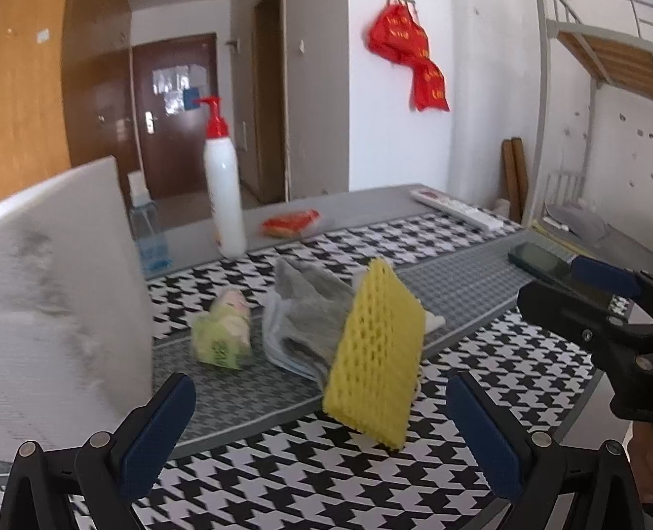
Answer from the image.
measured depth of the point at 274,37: 210 cm.
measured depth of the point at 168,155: 312 cm.
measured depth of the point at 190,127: 312 cm.
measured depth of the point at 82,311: 11 cm.
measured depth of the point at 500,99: 167 cm.
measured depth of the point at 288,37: 157 cm.
